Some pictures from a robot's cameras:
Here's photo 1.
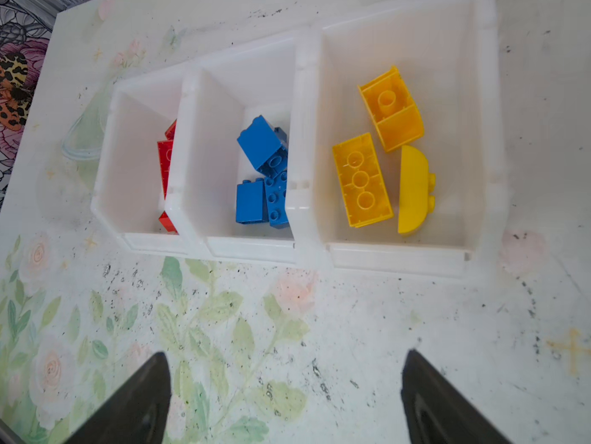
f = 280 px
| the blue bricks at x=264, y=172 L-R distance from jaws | 2 centimeters left |
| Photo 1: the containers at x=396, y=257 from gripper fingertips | 13 centimeters |
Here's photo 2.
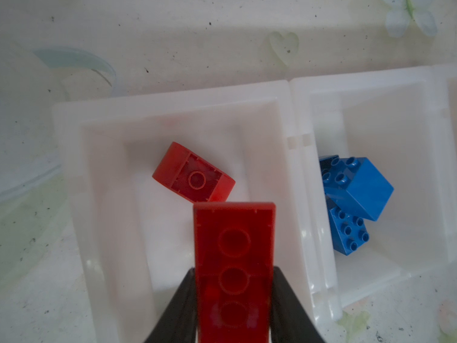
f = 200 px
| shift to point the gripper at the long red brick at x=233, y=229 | 0 centimeters left and 3 centimeters up |
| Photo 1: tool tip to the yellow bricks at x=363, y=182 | 16 centimeters |
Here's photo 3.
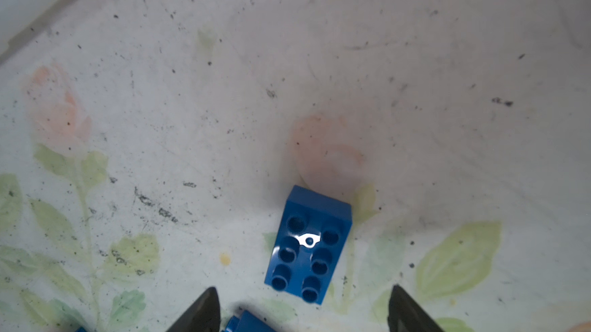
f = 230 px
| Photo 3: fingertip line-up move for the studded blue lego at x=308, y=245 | 0 centimeters right and 1 centimeter up |
